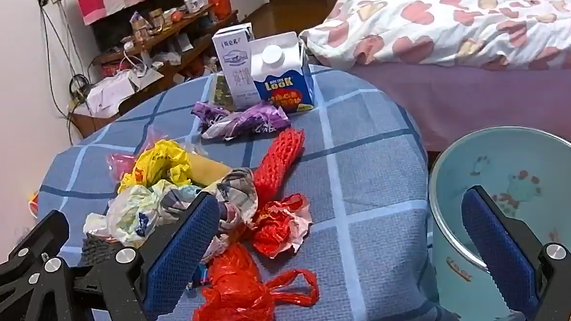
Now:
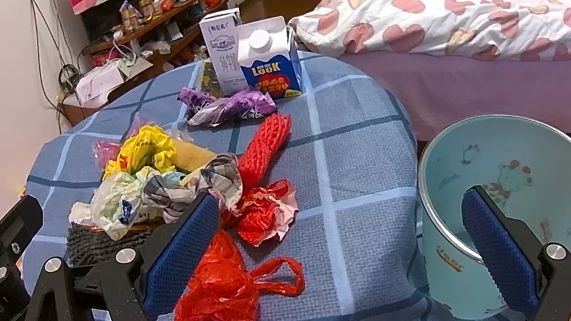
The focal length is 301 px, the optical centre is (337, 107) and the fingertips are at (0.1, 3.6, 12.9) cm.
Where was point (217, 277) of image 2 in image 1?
[235, 288]
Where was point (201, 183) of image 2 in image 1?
[217, 197]
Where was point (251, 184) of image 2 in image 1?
[266, 198]
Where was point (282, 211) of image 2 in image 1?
[297, 224]
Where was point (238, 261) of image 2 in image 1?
[254, 272]
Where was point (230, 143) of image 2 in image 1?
[244, 157]
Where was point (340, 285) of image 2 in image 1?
[353, 295]
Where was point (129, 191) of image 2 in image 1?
[145, 203]
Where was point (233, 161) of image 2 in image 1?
[248, 175]
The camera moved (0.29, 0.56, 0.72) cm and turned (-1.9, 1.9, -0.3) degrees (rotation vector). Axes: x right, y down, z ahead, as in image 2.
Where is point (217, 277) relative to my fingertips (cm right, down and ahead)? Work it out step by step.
Same point in image 1: (235, 288)
Lens distortion: too large to triangulate
Depth by eye ≈ 15.8 cm
Right of the camera ≈ -7.6 cm
Down from the camera ≈ 10.8 cm
From the fingertips = (right, down, depth) − fingertips = (-7.6, 10.8, 15.8) − (0.1, 3.6, 12.9) = (-7.7, 7.2, 2.9) cm
Is that point where the fingertips would close? no
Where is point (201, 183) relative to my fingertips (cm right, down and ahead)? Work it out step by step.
Same point in image 1: (217, 197)
Lens distortion: too large to triangulate
Depth by eye ≈ 23.0 cm
Right of the camera ≈ -11.5 cm
Down from the camera ≈ 6.5 cm
From the fingertips = (right, down, depth) − fingertips = (-11.5, 6.5, 23.0) − (0.1, 3.6, 12.9) = (-11.6, 2.9, 10.1) cm
Is that point where the fingertips would close? no
